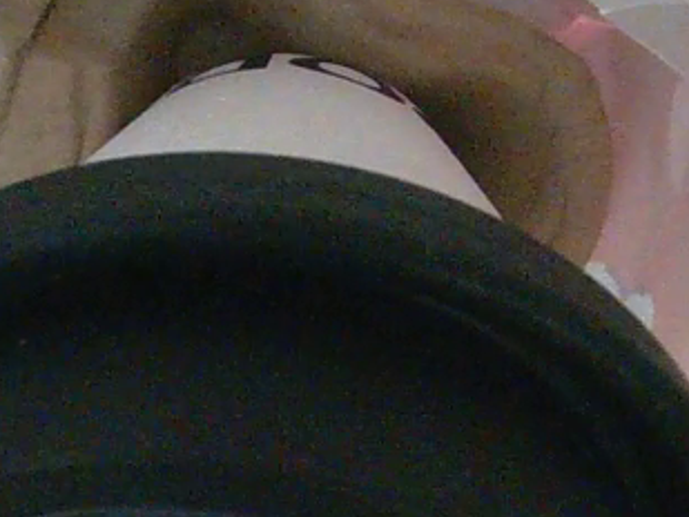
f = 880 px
- sensor-to-point <148, 47> distance: 0.171 metres.
- point <420, 257> depth estimate: 0.068 metres.
- measured depth of point <536, 444>: 0.067 metres.
- true distance point <536, 444> to point <424, 353>: 0.011 metres.
- sensor-to-point <293, 308> distance: 0.067 metres.
- measured depth of point <235, 330>: 0.064 metres.
- point <420, 257> distance from point <574, 346>: 0.014 metres.
